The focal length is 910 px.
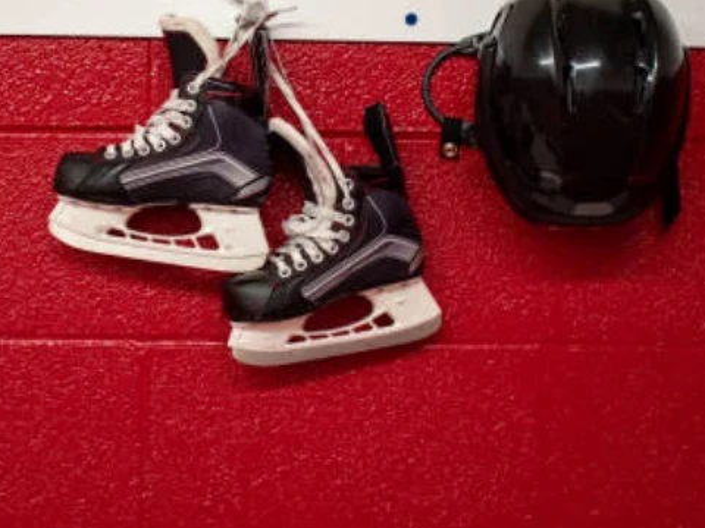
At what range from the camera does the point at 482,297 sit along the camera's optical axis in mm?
1269

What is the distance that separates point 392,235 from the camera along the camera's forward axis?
1.19m

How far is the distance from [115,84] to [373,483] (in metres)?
0.64

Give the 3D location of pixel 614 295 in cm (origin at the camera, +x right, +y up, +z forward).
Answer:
(35, -4, 130)

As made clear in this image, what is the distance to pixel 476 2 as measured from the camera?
49.0 inches

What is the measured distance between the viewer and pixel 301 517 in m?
1.24

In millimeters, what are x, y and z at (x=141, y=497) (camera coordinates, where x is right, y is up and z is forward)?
(-282, -313, 1206)

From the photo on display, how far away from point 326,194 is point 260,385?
27 centimetres

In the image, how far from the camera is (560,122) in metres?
1.14

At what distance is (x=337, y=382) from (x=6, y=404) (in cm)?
44

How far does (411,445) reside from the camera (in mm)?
1258

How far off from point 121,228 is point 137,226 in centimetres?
4

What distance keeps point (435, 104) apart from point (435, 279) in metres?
0.24

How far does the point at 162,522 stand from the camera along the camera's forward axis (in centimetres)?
121

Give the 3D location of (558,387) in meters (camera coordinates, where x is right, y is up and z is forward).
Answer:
(0.28, -0.17, 1.28)

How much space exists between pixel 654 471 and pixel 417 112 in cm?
59

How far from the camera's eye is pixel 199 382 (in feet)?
3.97

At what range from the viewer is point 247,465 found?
1.23 m
